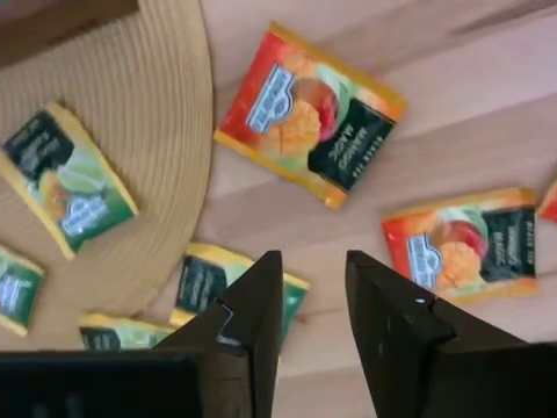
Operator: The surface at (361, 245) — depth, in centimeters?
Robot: 21.2 cm
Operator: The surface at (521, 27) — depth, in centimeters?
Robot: 16.1 cm
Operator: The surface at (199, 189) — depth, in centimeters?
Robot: 21.4 cm
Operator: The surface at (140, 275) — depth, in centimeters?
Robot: 24.3 cm
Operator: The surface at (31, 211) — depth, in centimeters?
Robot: 23.7 cm
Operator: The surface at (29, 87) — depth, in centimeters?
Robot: 20.8 cm
